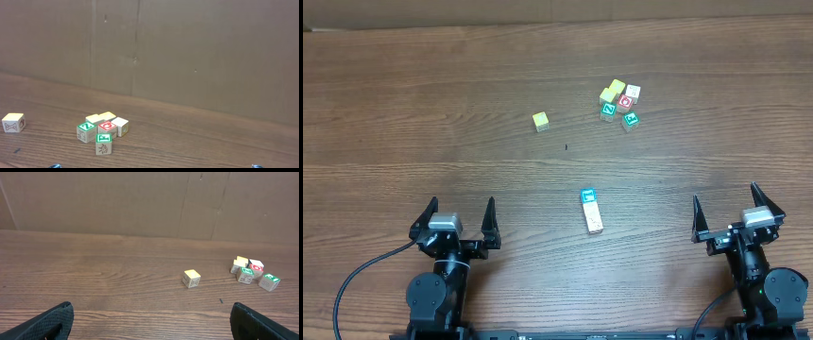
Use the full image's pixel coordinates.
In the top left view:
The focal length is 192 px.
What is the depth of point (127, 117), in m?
0.520
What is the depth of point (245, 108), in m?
0.605
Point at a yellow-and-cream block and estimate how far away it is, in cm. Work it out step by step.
Location: (13, 123)
Edge pixels: (13, 113), (13, 133)
Size in pixels = 133 − 113 = 20 px
Actual size ≈ 4.3 cm
Depth = focal length × actual size / size in pixels = 192 × 4.3 / 20 = 41.3 cm
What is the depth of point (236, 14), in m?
0.511
